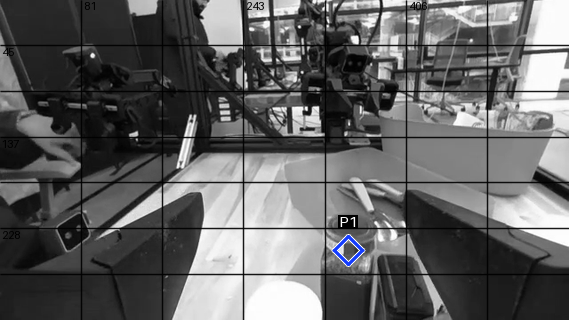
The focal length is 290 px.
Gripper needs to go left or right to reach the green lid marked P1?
Right
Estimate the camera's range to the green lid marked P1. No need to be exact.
222 mm
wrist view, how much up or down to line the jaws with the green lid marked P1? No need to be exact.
Down by 87 mm
